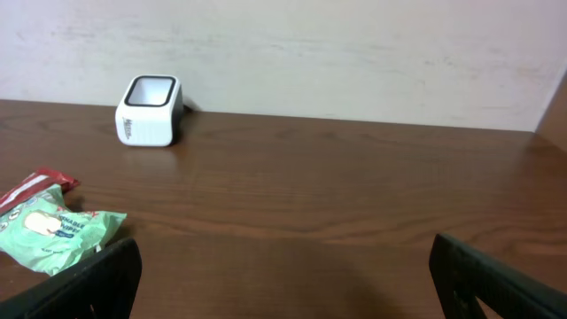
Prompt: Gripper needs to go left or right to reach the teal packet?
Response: left

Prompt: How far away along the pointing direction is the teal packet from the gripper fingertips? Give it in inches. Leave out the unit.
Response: 5.1

